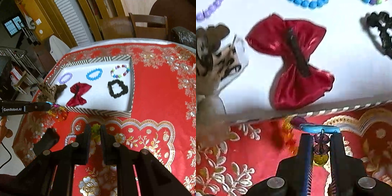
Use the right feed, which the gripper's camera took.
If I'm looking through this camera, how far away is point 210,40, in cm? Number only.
20.6
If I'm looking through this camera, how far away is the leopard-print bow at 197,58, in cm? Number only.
14.4
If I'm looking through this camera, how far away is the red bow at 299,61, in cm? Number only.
21.2
